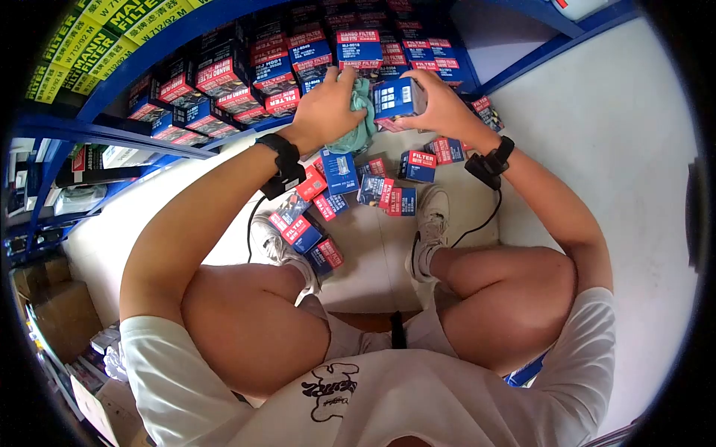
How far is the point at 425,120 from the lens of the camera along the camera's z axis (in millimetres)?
320

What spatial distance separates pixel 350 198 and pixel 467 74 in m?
0.536

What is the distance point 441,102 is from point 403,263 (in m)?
0.523

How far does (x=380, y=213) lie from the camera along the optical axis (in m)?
0.683

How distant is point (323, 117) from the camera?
0.289 m

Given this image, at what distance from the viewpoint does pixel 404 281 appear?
28.29 inches

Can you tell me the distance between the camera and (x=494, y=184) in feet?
1.068

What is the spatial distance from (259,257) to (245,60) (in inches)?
19.79

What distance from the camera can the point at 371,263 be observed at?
69.7 centimetres

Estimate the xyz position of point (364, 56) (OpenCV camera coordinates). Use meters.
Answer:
(0.018, -0.278, 0.333)

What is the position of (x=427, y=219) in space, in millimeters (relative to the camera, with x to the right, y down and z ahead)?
(205, 12, 619)

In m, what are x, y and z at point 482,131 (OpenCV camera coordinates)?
(0.186, -0.121, 0.279)

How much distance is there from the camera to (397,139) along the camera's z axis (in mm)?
649

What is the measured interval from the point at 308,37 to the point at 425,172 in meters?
0.433

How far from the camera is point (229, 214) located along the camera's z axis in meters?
0.222

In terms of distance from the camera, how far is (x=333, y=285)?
0.697 m
